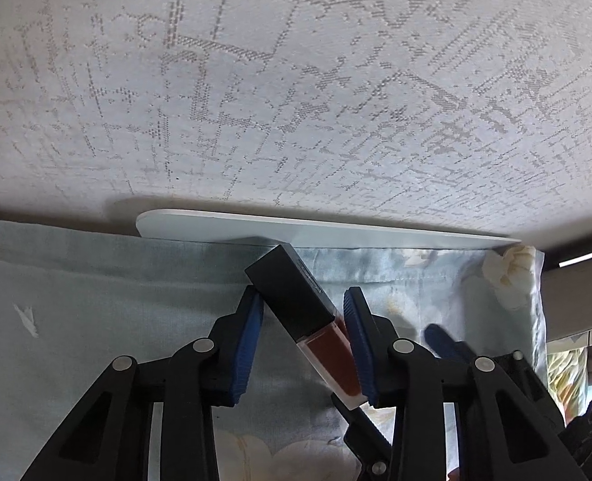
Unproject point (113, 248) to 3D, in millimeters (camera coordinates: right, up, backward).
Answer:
(-96, -4, -124)

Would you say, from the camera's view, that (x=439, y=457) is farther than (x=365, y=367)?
No

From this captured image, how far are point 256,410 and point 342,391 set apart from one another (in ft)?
0.194

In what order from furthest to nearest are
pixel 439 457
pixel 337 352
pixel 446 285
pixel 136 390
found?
pixel 446 285 > pixel 337 352 > pixel 136 390 > pixel 439 457

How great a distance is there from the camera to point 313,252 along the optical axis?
169 mm

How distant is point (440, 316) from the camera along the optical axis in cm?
19.7

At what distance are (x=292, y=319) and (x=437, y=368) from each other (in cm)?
6.4

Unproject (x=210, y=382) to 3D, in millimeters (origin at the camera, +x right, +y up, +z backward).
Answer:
(-22, -37, -63)

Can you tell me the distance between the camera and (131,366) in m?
0.063

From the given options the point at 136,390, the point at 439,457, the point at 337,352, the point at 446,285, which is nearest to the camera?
the point at 439,457

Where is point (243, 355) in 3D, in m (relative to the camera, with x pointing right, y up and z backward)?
(-0.016, -0.036, -0.081)

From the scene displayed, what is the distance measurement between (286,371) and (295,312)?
53mm

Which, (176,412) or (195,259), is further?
(195,259)

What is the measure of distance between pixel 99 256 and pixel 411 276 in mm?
205

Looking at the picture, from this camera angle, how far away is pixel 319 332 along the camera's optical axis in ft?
0.354

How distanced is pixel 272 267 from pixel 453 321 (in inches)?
6.82

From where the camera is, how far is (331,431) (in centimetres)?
13.9

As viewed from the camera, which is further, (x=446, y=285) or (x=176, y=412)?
(x=446, y=285)

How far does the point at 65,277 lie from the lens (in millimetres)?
110

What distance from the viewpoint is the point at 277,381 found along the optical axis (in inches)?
5.46

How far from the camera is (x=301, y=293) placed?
0.112m

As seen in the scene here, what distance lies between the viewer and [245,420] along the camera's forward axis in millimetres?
125
